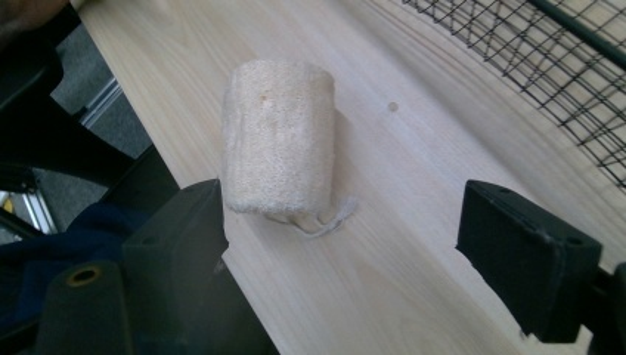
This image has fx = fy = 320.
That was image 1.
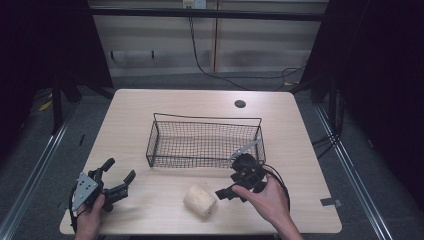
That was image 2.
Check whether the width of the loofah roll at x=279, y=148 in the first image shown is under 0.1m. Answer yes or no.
Yes.
